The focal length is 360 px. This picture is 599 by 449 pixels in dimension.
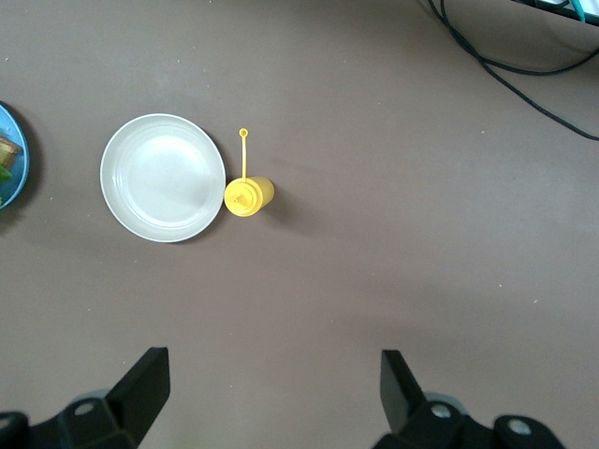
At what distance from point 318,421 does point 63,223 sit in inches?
21.86

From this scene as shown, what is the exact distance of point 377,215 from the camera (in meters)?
0.579

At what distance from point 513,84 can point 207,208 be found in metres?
0.507

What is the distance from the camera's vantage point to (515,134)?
55.6 cm

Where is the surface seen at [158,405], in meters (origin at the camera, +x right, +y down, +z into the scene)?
(-0.056, 0.071, 0.141)

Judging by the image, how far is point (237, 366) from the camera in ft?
2.055

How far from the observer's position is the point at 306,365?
620mm

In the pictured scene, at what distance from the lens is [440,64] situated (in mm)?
544

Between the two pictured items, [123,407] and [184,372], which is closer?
[123,407]

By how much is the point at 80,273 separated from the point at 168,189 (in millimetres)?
217

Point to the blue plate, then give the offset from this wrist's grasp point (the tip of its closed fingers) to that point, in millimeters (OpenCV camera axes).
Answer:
(20,141), offset (-439, -194, 408)

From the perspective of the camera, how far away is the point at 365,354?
61.4 cm

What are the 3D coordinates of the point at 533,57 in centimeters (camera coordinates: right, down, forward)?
(34.6, -25.3, 53.7)

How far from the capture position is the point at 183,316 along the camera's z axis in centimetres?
61.7

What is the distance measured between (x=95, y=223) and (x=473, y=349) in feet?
2.186

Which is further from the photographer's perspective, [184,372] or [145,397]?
[184,372]

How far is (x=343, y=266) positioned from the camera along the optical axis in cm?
59.2

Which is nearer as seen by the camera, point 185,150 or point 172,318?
point 185,150
